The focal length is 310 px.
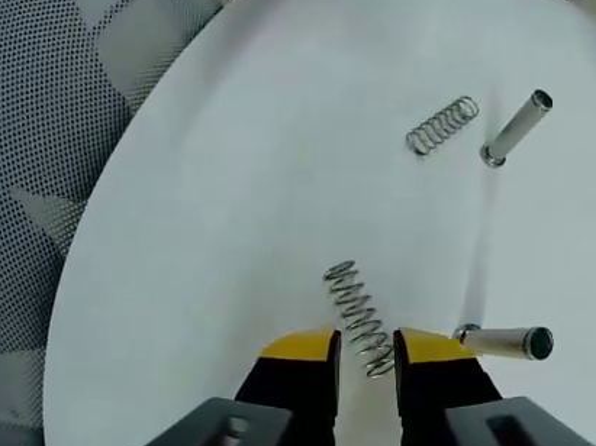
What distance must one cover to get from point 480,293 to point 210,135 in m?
0.17

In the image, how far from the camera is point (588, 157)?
0.16 m

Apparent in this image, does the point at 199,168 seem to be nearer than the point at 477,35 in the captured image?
Yes

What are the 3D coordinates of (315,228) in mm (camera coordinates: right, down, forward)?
(8, 2, 145)

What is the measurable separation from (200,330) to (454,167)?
0.516 feet

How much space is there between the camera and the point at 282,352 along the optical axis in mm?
96

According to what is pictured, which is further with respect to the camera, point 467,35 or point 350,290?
point 467,35

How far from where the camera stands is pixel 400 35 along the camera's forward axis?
0.665 ft

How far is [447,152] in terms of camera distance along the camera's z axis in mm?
158

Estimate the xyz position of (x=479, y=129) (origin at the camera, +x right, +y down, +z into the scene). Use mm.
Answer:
(114, -60, 165)

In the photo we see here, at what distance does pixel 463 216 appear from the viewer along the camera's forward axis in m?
0.14

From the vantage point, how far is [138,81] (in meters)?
0.21

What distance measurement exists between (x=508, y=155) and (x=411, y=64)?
0.311ft

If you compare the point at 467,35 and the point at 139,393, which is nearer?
the point at 139,393

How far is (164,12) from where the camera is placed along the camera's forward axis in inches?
7.91

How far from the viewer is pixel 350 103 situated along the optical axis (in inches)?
6.85

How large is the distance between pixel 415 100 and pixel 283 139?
8.8cm
